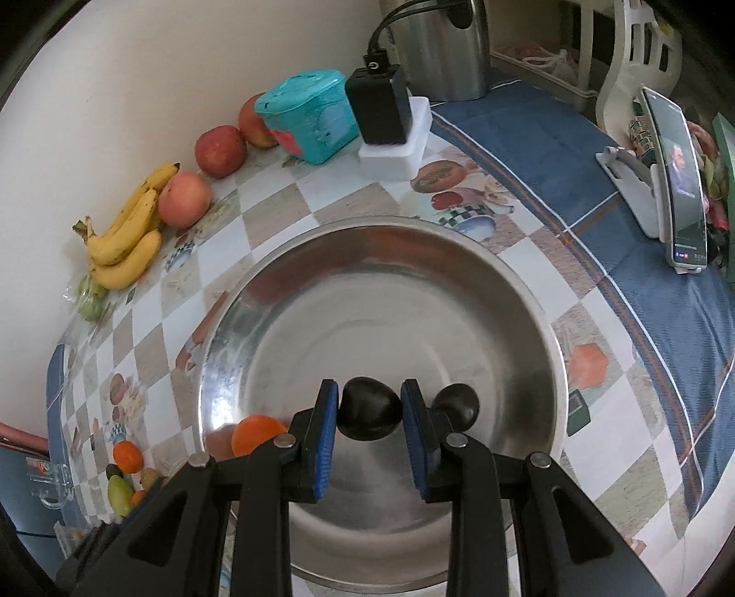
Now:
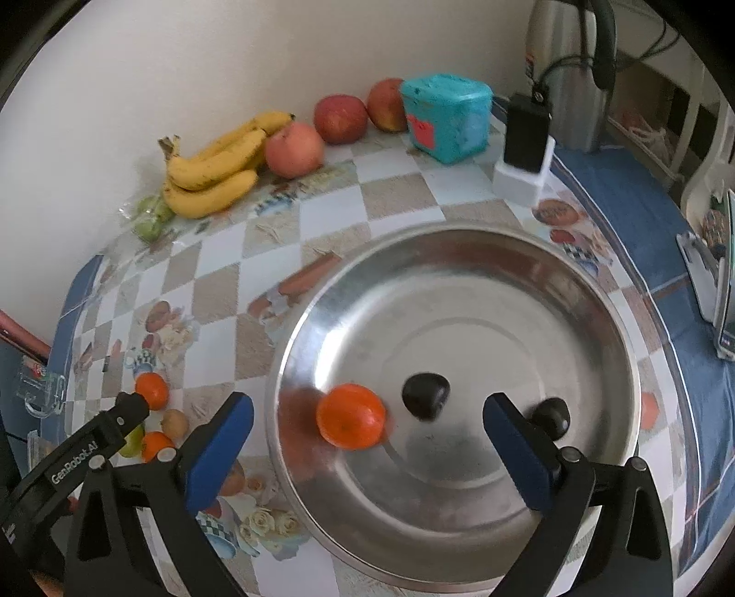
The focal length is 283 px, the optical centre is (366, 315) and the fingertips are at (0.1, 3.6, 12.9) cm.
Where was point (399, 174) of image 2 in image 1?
[276, 192]
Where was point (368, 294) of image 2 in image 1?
[257, 324]
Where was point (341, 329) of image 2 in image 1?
[242, 365]
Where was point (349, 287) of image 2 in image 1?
[236, 324]
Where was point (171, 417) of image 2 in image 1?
[146, 475]
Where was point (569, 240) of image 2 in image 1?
[455, 201]
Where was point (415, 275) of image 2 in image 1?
[296, 292]
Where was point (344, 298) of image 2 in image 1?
[237, 335]
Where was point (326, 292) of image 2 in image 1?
[215, 336]
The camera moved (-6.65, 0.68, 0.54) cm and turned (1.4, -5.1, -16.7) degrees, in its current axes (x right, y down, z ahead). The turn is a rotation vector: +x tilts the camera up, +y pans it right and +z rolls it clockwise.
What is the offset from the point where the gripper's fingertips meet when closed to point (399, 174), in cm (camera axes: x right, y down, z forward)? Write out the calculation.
In image 1: (276, 192)
Lens distortion: too large to triangulate
Estimated depth ≈ 27.6 cm
Right of the camera ≈ 3.6 cm
Down from the camera ≈ -15.2 cm
Offset = (right, down, depth) - fingertips = (3.6, -15.2, 27.6) - (0.1, 3.6, 12.9) = (3.5, -18.8, 14.7) cm
Between the fingers? no
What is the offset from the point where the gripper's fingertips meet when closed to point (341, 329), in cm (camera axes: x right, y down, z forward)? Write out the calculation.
In image 1: (242, 365)
Lens distortion: too large to triangulate
Estimated depth ≈ 20.1 cm
Right of the camera = (x - centre x) · depth / focal length = (341 - 366) · 20.1 / 283 = -1.8 cm
Down from the camera = (y - centre y) · depth / focal length = (329 - 315) · 20.1 / 283 = 1.0 cm
Offset = (right, down, depth) - fingertips = (-1.8, 1.0, 20.1) - (0.1, 3.6, 12.9) = (-1.9, -2.6, 7.2) cm
Between the fingers? no
